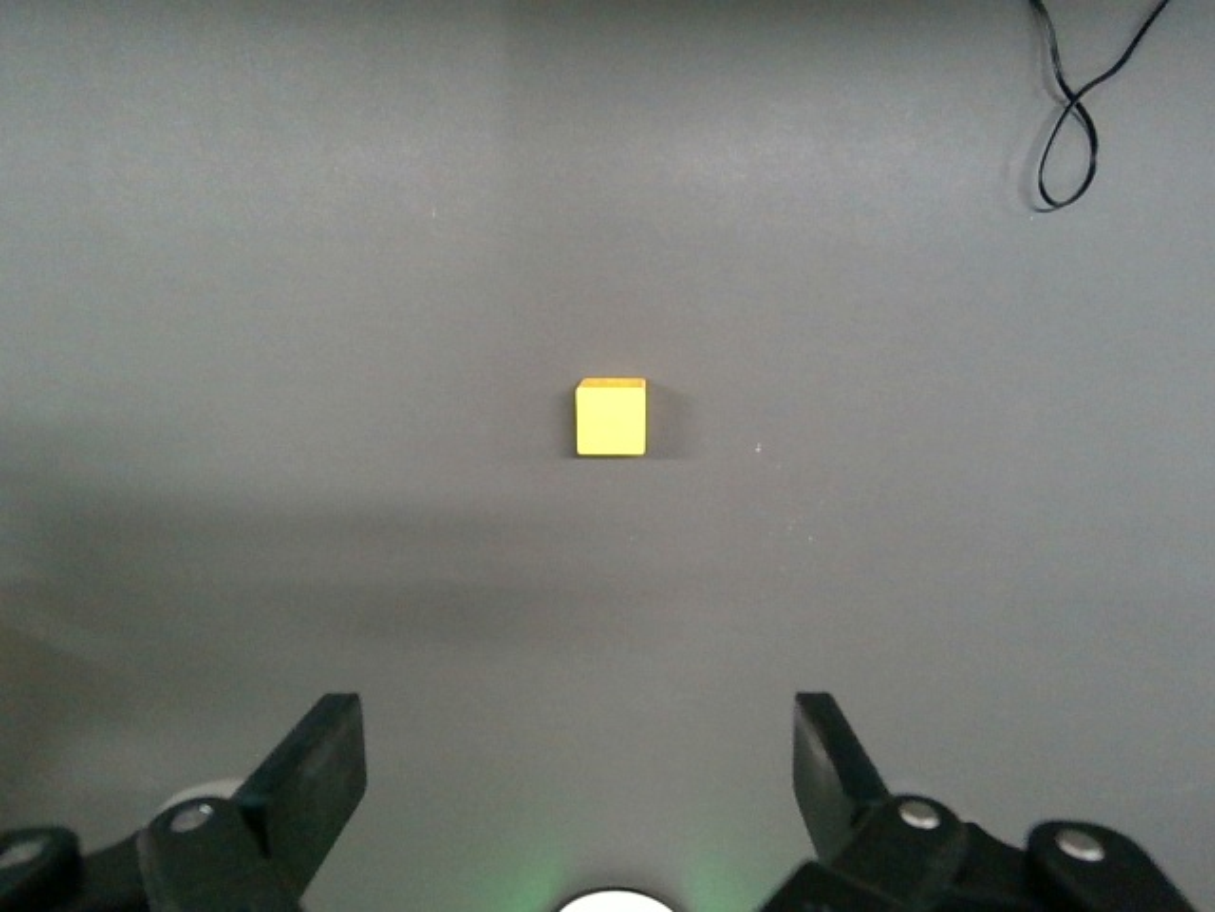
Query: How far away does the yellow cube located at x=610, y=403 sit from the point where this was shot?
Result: It's roughly 0.533 m from the lens.
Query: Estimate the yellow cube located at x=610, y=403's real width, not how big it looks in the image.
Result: That'd be about 0.048 m.
